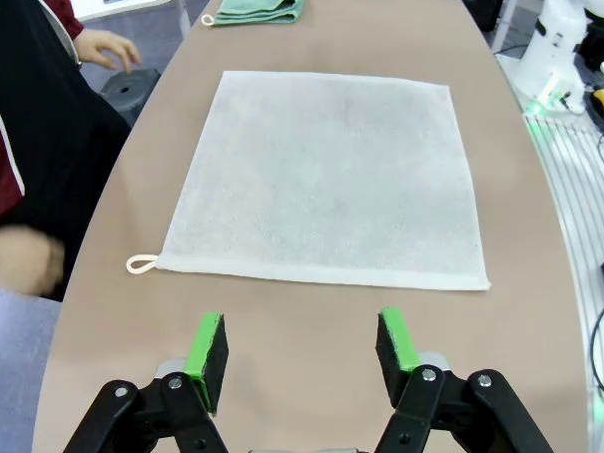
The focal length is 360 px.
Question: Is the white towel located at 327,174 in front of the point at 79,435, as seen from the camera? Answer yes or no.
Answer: No

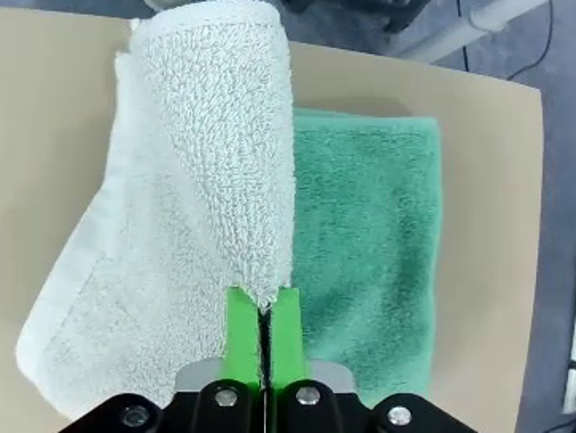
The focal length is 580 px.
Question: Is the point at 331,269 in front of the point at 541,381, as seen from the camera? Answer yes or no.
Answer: Yes

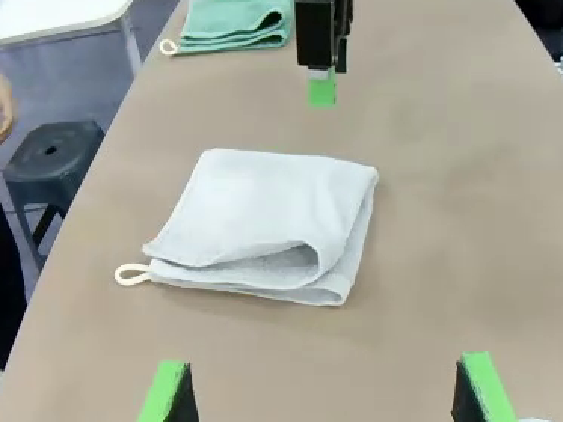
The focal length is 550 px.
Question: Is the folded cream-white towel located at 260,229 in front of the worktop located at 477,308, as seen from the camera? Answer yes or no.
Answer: No

